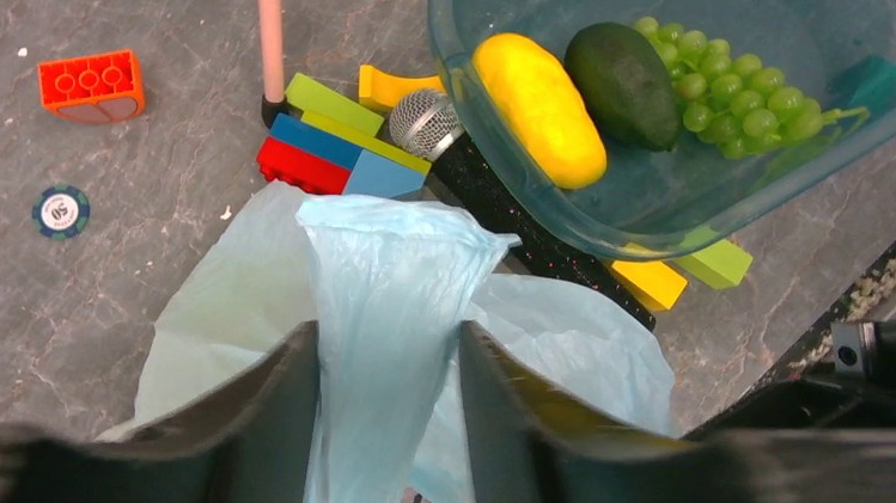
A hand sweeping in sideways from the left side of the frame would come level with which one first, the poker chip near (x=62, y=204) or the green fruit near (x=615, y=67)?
the poker chip

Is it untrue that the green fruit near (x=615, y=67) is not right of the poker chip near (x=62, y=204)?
yes

